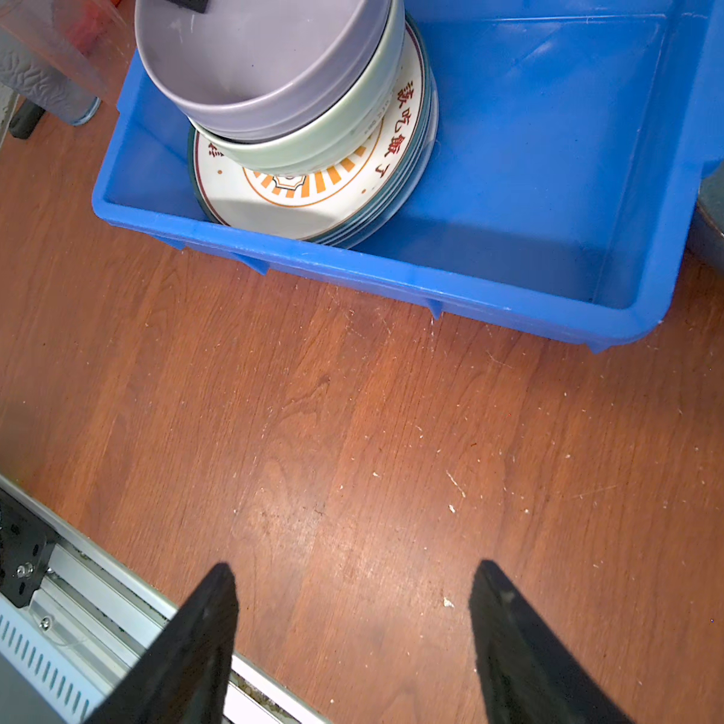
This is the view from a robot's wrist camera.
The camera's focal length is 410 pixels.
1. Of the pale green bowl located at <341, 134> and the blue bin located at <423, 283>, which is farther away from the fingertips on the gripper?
The pale green bowl
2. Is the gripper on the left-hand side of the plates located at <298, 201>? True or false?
False
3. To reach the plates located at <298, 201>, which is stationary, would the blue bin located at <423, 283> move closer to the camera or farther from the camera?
Farther
